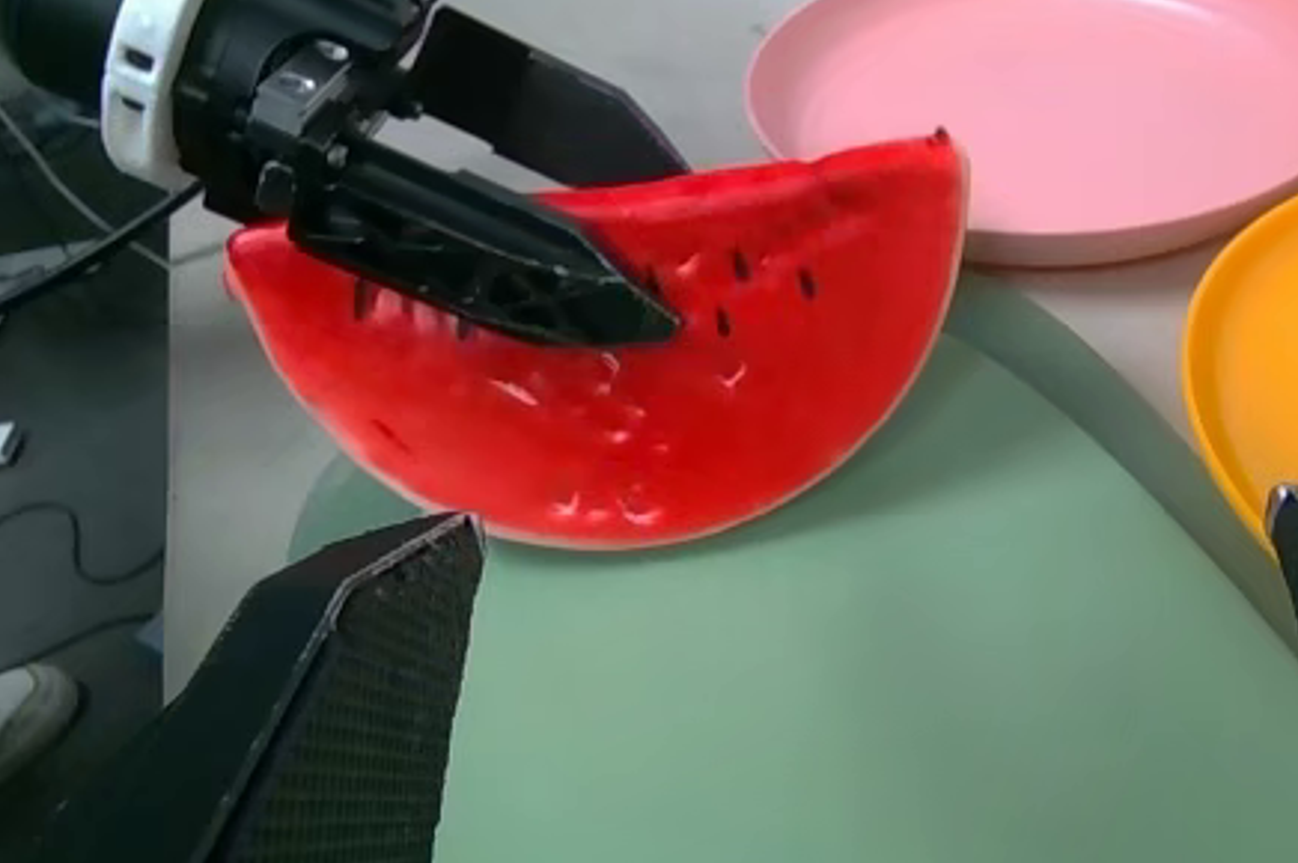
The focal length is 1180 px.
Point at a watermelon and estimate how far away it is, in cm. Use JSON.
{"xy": [805, 275], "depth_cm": 24.7}
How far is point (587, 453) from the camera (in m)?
0.256
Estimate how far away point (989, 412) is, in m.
0.289
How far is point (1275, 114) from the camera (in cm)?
35.6
